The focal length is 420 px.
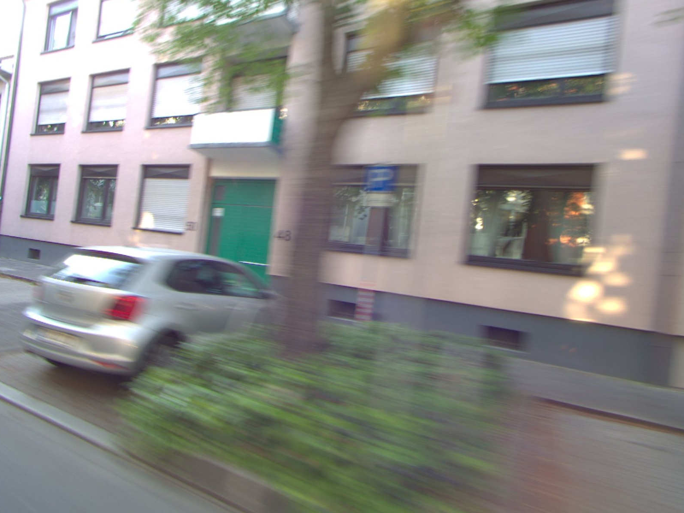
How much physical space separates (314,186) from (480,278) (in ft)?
19.9

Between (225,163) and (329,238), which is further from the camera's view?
(225,163)

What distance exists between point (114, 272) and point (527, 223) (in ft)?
40.4

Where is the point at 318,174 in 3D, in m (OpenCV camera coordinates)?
(-0.18, -0.58, 3.10)

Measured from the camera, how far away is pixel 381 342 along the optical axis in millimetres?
5064

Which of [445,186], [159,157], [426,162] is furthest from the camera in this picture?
[159,157]

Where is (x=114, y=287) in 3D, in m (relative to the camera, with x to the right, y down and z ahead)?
(-2.16, 0.28, 3.90)

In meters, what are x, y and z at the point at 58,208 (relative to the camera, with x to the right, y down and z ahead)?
(-10.00, -1.63, 14.43)

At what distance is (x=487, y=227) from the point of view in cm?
897

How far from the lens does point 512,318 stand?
319 inches

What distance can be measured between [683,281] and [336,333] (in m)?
6.06

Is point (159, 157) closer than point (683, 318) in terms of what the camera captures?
No

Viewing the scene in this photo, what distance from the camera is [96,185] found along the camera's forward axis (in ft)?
49.3

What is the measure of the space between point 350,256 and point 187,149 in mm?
6037

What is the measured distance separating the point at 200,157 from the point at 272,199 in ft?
8.56

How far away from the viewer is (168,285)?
14.3 ft

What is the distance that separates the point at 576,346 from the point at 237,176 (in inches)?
342

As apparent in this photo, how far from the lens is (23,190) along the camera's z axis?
15481 mm

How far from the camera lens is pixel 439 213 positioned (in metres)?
8.73

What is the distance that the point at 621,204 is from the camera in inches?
295

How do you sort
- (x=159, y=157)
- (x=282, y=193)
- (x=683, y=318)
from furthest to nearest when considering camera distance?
(x=159, y=157), (x=282, y=193), (x=683, y=318)

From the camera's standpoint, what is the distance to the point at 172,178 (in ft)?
40.5

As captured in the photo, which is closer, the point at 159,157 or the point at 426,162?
the point at 426,162
